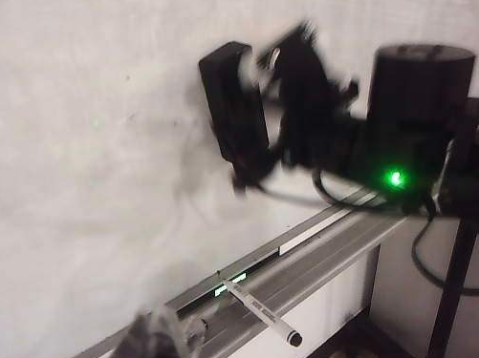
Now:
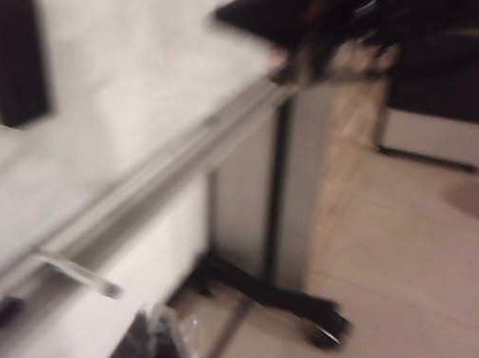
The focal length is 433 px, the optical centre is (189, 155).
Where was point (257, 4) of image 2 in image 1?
moved
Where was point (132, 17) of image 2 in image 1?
[347, 69]
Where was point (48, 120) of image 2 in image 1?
hidden
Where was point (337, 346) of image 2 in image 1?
out of view
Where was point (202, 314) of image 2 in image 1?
out of view
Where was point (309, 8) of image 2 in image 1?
moved
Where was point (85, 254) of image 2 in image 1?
[263, 293]
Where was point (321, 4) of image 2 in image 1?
moved
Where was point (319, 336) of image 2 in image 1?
out of view
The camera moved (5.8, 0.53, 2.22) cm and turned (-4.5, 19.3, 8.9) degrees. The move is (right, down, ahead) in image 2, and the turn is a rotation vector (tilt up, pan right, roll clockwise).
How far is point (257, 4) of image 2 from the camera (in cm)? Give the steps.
Same point in image 1: it moved, so can't triangulate
Depth by eye ≈ 27.8 cm
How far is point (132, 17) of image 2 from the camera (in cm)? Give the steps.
Same point in image 1: (347, 69)
Lens distortion: small
With the camera's turn undone = (347, 69) rotated by (4.5, -19.3, -8.9) degrees = (180, 27)
Parallax in x = 180 − 132 = 48 px
Pixels from centre = 180 − 189 = -9 px
Depth = (focal length × move right − pixels from centre × move ahead) / parallax = (433 × 5.8 − (-9) × 2.22) / 48 = (2511.4 − (-19.98)) / 48 = 2531.38 / 48 = 52.7 cm
